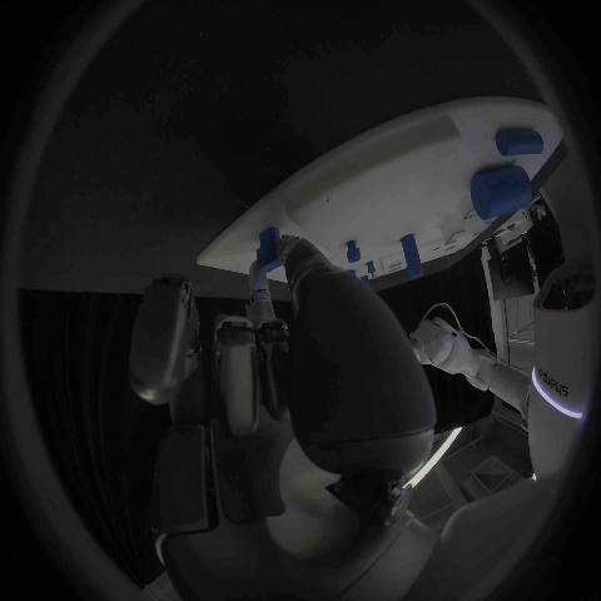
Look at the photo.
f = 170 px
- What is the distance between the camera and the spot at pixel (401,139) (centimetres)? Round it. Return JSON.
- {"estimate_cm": 6}
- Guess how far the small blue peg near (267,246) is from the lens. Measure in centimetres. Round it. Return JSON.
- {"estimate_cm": 13}
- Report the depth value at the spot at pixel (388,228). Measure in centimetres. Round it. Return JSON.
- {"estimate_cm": 14}
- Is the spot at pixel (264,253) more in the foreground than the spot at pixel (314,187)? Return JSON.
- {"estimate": false}
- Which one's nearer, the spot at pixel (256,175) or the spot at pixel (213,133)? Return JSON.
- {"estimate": "spot at pixel (213,133)"}
